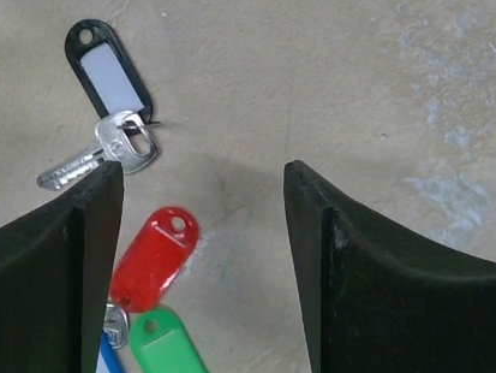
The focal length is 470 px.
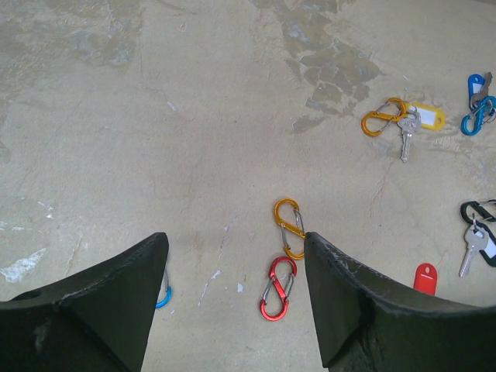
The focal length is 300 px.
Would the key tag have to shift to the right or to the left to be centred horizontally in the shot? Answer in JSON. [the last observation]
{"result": "left"}
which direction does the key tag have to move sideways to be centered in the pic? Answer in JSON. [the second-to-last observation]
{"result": "right"}
